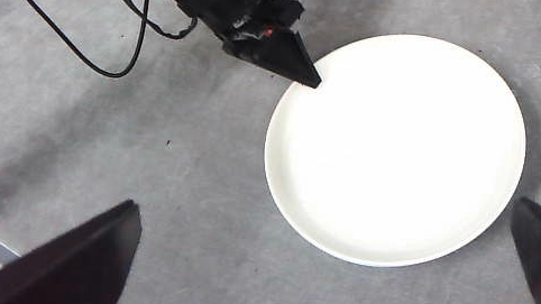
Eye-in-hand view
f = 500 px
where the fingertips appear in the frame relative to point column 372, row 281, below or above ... above
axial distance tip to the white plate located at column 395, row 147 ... 28.4 cm
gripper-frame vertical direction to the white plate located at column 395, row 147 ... down
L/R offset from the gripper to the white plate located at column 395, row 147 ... 6.0 cm right
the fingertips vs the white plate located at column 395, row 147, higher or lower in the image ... lower
